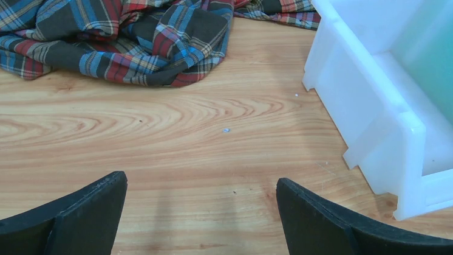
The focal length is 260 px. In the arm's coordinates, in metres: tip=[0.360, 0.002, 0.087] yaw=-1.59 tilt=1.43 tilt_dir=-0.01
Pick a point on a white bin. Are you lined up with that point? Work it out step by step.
White bin: at (397, 131)
Where the gripper would land if it went straight down: (209, 220)
Offset right in the picture ≈ 0.123 m
Offset up in the picture ≈ 0.035 m
Picture right, in the arm's axes = (cos(yaw), sin(yaw)) = (cos(-1.59), sin(-1.59)) = (-0.019, -1.000)
Picture up, in the arm's axes = (-sin(yaw), cos(yaw)) = (1.000, -0.019)
Move = offset right * picture right + offset up * picture up = 0.123 * (-0.019, -1.000) + 0.035 * (1.000, -0.019) = (0.033, -0.124) m
Goal = tip + move = (0.360, 0.002) + (0.033, -0.124) = (0.393, -0.122) m
Length of the move = sqrt(0.033^2 + (-0.124)^2) = 0.128 m
Lined up (within 0.02 m)? 0.128 >= 0.02, so no
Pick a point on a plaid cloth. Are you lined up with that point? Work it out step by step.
Plaid cloth: at (139, 42)
Where the gripper would land if it went straight down: (209, 220)
Offset right in the picture ≈ -0.078 m
Offset up in the picture ≈ 0.195 m
Picture right, in the arm's axes = (cos(yaw), sin(yaw)) = (cos(-1.59), sin(-1.59)) = (-0.019, -1.000)
Picture up, in the arm's axes = (-sin(yaw), cos(yaw)) = (1.000, -0.019)
Move = offset right * picture right + offset up * picture up = -0.078 * (-0.019, -1.000) + 0.195 * (1.000, -0.019) = (0.196, 0.074) m
Goal = tip + move = (0.360, 0.002) + (0.196, 0.074) = (0.556, 0.076) m
Length of the move = sqrt(0.196^2 + 0.074^2) = 0.210 m
Lined up (within 0.02 m)? 0.210 >= 0.02, so no
